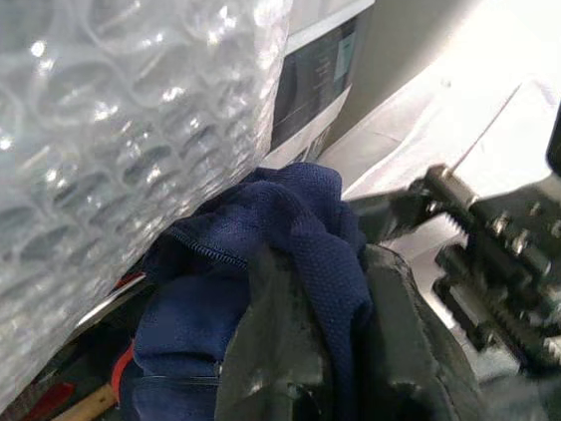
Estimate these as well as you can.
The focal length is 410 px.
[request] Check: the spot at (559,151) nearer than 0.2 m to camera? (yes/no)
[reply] yes
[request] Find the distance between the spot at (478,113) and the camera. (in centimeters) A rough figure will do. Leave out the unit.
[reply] 39
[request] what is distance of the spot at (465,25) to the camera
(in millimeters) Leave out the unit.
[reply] 371
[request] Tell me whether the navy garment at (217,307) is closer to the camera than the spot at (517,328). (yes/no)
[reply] yes
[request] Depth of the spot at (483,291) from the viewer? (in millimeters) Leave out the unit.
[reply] 149
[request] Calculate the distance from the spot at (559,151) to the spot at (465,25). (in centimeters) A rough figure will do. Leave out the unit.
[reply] 29
